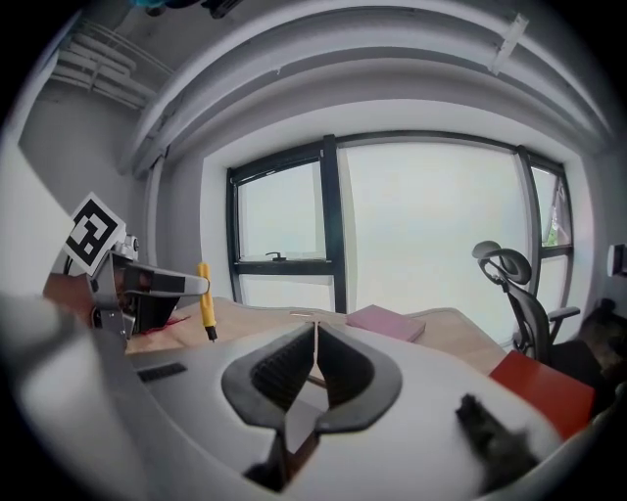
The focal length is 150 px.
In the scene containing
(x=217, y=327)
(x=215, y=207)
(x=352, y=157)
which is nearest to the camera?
(x=217, y=327)

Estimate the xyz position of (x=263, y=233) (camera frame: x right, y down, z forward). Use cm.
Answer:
(-43.7, -14.0, 118.0)

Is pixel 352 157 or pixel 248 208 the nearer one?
pixel 352 157

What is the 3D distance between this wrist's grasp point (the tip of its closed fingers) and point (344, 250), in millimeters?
818

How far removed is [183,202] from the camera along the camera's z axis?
0.99m

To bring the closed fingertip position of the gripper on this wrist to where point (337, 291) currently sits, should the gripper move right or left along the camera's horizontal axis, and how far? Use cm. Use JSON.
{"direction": "right", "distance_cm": 14.7}

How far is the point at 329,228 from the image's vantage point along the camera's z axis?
91.9 centimetres

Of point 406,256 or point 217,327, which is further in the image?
point 406,256

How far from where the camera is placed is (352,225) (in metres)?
0.97

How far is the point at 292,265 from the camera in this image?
1062 mm

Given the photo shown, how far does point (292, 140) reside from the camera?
2.974 feet

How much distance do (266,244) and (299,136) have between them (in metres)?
0.85

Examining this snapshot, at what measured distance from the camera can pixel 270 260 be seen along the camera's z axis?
1.14 meters

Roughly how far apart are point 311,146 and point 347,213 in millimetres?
568

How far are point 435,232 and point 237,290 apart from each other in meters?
1.61

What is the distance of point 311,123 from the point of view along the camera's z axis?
0.75m

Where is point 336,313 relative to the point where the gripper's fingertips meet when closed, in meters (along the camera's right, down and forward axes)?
(0.099, 0.230, 0.517)

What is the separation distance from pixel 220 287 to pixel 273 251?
0.53 m

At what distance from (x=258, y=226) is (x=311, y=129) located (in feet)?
2.74

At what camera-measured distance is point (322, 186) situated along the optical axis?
0.93m

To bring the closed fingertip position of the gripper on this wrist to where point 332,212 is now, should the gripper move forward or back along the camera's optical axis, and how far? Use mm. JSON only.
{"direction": "forward", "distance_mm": 799}

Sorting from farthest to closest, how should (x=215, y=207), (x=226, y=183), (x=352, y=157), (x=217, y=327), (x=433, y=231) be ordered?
1. (x=226, y=183)
2. (x=215, y=207)
3. (x=352, y=157)
4. (x=433, y=231)
5. (x=217, y=327)

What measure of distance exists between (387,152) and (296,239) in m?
0.92

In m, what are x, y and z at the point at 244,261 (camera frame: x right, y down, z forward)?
(-0.617, 0.100, 1.204)

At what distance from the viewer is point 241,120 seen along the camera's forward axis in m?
0.78

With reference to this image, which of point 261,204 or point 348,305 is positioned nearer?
point 348,305

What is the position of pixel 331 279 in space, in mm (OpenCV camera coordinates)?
(109, 201, 1000)
